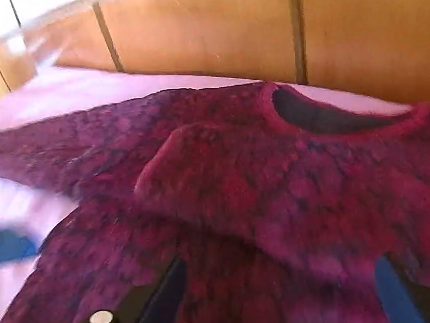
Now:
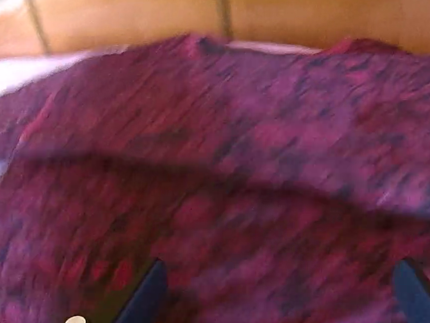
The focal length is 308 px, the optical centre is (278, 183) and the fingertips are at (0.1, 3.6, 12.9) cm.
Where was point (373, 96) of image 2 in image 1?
out of view
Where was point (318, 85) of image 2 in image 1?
[381, 150]
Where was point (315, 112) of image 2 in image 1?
[373, 182]
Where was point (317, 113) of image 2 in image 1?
[375, 183]
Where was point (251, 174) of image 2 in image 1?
[292, 243]
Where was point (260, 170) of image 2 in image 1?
[303, 240]
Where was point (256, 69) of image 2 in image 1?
[321, 127]
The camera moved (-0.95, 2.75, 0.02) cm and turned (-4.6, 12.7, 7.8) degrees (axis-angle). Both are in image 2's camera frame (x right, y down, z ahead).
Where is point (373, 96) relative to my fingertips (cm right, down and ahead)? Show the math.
Same point in image 1: out of view, so can't triangulate
Depth ≈ 21.8 cm
Right of the camera ≈ 7.1 cm
Down from the camera ≈ -6.6 cm
From the fingertips = (right, down, depth) - fingertips = (7.1, -6.6, 21.8) - (0.1, 3.6, 12.9) = (7.0, -10.2, 8.9) cm
Would closing now pinch that exact spot? no
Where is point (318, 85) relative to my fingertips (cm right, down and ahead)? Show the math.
Same point in image 1: (381, 150)
Lens distortion: too large to triangulate
Depth ≈ 23.0 cm
Right of the camera ≈ 3.1 cm
Down from the camera ≈ -7.7 cm
From the fingertips = (right, down, depth) - fingertips = (3.1, -7.7, 23.0) - (0.1, 3.6, 12.9) = (3.0, -11.3, 10.1) cm
Would closing now pinch that exact spot? no
